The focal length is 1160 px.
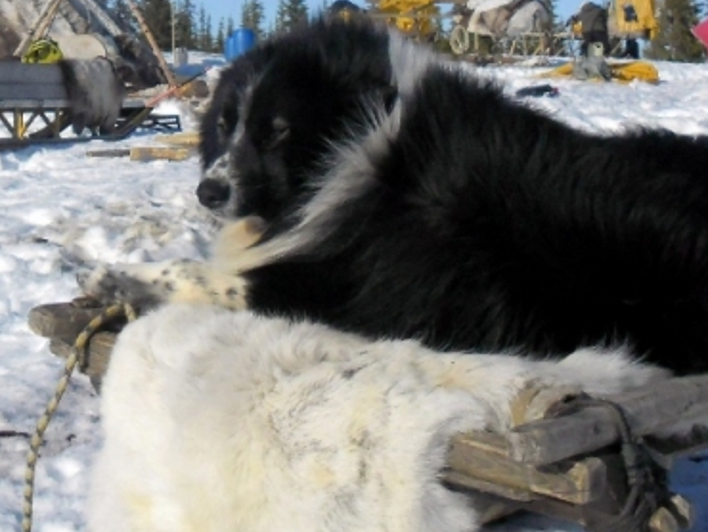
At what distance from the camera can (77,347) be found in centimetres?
218

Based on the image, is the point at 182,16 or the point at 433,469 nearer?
the point at 433,469

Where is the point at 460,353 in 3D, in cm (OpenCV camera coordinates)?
(16, 13, 177)

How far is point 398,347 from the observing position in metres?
1.78

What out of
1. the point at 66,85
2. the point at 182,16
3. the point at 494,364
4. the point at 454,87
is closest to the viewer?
the point at 494,364

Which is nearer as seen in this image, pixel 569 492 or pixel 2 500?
pixel 569 492

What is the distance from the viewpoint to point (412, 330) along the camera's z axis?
193 centimetres

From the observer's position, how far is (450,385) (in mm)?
1628

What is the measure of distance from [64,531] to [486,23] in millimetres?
21989

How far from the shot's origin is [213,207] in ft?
8.64

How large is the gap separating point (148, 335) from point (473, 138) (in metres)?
0.64

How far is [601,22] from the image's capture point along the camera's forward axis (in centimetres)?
2298

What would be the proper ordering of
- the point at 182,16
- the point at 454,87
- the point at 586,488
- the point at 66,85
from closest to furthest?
1. the point at 586,488
2. the point at 454,87
3. the point at 66,85
4. the point at 182,16

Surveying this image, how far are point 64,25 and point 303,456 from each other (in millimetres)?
19604

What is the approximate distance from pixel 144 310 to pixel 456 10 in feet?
76.7

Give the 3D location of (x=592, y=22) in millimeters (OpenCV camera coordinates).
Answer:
(4730, -4841, 22795)

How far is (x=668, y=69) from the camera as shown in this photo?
2195 cm

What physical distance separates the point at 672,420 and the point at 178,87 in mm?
14750

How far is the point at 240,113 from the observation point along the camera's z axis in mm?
2604

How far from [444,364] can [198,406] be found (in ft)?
1.27

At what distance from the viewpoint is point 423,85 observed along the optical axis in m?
2.21

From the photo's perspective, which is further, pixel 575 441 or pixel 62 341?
pixel 62 341

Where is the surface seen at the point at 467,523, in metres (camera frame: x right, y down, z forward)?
(0.15, 0.35, 1.56)
